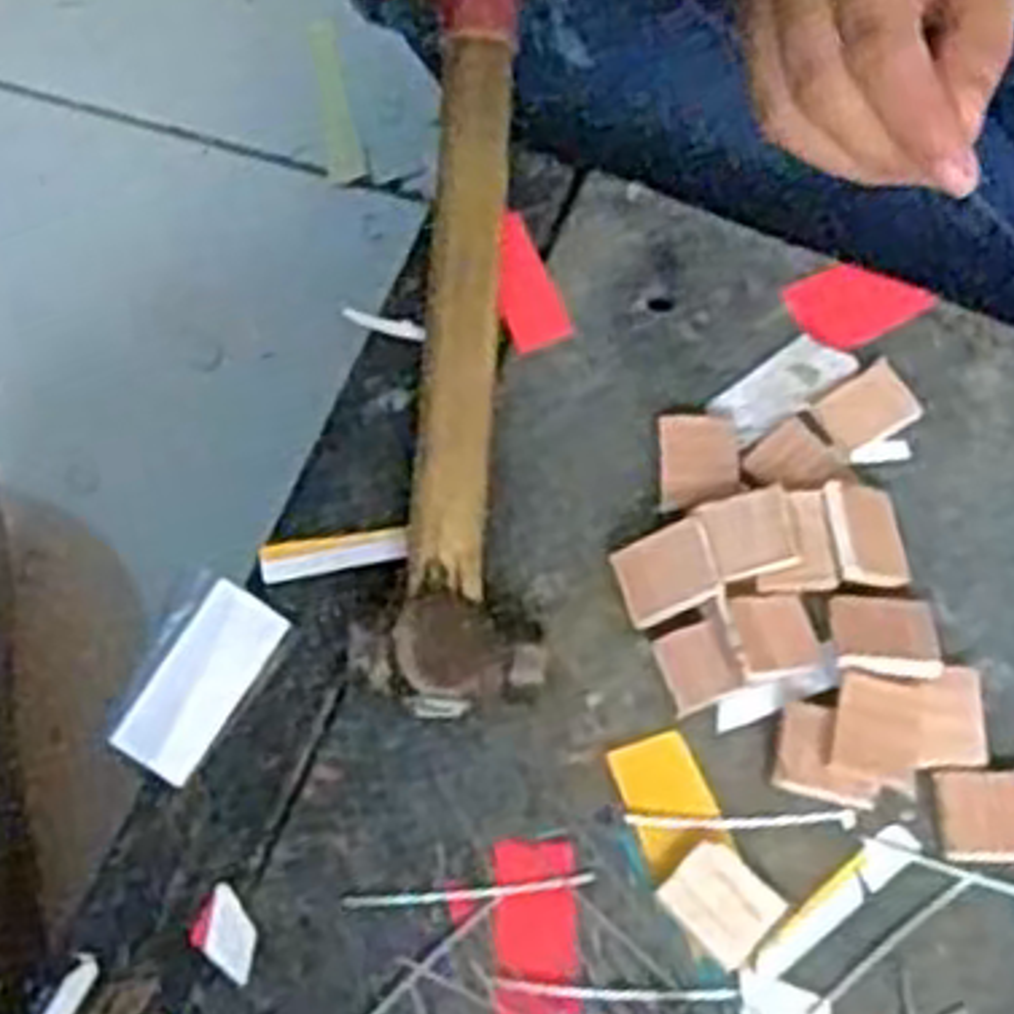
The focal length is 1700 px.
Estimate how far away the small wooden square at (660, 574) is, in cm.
41.3
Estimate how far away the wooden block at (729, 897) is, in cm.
38.5
